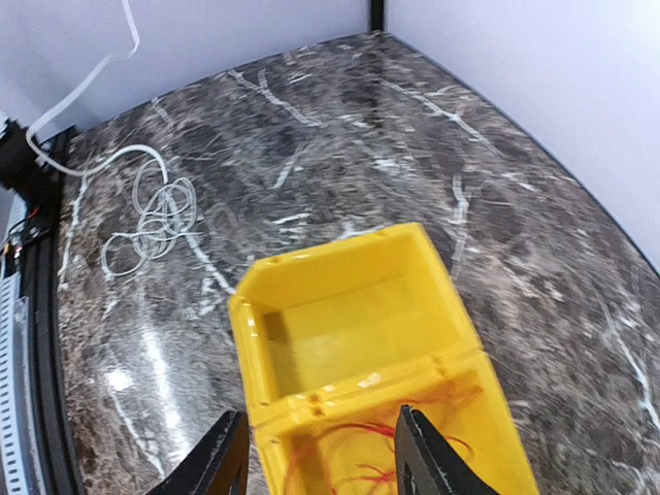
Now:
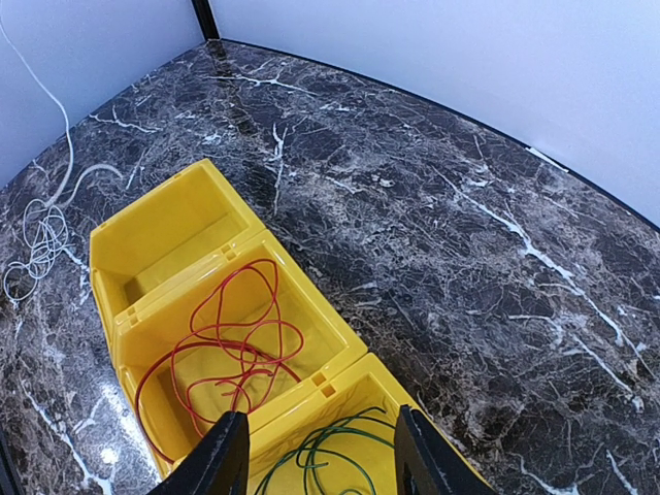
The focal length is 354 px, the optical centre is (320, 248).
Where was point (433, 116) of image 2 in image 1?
[605, 228]
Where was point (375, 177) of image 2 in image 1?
[548, 285]
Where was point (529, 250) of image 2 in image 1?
[646, 403]
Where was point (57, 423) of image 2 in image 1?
[146, 441]
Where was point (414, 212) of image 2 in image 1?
[572, 337]
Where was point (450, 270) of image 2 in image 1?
[585, 407]
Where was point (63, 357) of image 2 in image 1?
[168, 369]
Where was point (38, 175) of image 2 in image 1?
[159, 121]
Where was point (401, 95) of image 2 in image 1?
[579, 190]
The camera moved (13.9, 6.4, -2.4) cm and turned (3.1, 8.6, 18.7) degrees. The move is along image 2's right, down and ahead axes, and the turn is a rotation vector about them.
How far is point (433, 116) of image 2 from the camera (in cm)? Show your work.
Match in image 1: (605, 228)
Lens distortion: too large to triangulate
Estimated depth ≈ 44.2 cm
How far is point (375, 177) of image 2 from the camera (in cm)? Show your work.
Match in image 1: (548, 285)
Lens distortion: too large to triangulate
Estimated depth ≈ 38.7 cm
